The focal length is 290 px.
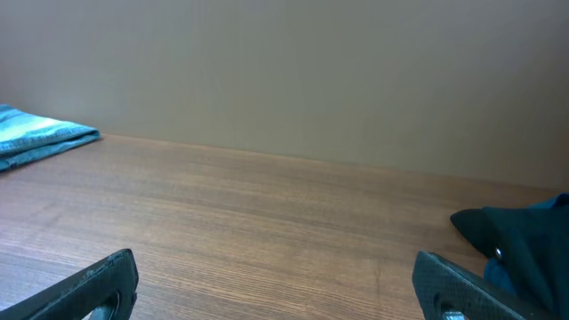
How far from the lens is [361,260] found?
1.168 feet

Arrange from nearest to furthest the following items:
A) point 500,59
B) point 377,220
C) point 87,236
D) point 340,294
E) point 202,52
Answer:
point 340,294 → point 87,236 → point 377,220 → point 500,59 → point 202,52

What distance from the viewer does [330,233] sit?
401mm

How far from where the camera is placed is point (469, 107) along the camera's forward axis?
0.514m

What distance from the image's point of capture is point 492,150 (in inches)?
21.17

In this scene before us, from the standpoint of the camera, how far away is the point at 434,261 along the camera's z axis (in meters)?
0.086

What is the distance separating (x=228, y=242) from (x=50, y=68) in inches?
24.97

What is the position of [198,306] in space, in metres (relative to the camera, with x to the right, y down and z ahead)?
(-0.084, 0.148, 0.289)

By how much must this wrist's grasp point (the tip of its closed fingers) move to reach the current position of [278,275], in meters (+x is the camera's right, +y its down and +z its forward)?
(-0.003, 0.099, 0.236)

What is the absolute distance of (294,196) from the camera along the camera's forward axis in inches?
18.98

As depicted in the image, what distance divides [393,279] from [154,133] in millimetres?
593

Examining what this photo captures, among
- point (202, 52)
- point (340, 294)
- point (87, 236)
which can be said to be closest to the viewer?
point (340, 294)

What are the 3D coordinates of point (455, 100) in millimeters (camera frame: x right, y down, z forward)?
(311, -106, 513)

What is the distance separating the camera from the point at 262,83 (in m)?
0.574

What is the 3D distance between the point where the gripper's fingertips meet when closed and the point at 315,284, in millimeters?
252

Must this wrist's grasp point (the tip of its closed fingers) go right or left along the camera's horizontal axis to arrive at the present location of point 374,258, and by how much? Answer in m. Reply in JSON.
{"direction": "right", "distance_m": 0.117}

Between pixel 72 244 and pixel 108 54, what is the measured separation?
0.437 m

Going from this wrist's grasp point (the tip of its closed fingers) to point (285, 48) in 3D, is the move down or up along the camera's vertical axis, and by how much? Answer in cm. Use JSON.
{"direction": "up", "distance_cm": 24.0}

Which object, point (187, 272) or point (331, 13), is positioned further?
point (331, 13)

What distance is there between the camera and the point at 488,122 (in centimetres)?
51.8

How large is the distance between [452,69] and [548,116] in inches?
7.25

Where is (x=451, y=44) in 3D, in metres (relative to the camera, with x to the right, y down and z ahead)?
(0.283, -0.191, 0.478)

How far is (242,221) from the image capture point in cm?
41.6

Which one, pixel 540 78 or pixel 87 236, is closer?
pixel 87 236

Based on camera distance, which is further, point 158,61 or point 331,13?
point 158,61

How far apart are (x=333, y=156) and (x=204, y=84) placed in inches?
12.25

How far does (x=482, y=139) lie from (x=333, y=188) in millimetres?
296
